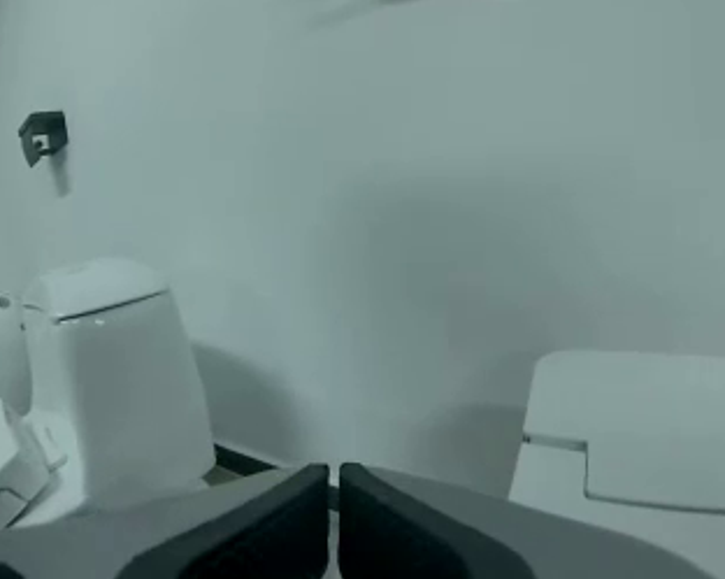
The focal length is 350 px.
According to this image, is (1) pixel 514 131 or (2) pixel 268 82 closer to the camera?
(1) pixel 514 131

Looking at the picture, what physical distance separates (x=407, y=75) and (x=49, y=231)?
134.8 cm

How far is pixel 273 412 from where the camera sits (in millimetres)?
707

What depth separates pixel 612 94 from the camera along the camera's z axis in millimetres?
315

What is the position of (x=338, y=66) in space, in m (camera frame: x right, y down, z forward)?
(-0.029, -0.302, 0.432)

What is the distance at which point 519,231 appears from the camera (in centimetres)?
40.5

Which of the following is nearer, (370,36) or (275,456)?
(370,36)

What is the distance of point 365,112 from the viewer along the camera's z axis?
438 millimetres

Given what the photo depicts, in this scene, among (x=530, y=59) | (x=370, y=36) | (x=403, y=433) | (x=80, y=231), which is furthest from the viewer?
(x=80, y=231)

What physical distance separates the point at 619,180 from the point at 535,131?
10.7 centimetres

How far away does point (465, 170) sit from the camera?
41.0cm

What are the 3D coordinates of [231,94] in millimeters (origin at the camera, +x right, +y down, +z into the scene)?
(-211, -324, 516)

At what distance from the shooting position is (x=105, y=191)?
76.1 cm

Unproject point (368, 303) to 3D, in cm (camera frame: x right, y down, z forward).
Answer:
(0.9, 2.1, 52.5)

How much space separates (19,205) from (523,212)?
186.4cm

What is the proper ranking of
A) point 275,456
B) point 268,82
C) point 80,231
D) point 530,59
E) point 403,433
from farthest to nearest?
point 80,231
point 275,456
point 403,433
point 268,82
point 530,59

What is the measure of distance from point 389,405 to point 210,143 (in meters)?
0.549

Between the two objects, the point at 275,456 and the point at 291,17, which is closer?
the point at 291,17

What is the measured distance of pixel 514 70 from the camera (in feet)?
1.149

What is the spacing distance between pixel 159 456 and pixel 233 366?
1.023ft

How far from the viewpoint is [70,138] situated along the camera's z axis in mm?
787

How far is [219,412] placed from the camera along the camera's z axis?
804 millimetres

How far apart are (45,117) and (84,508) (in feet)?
3.472
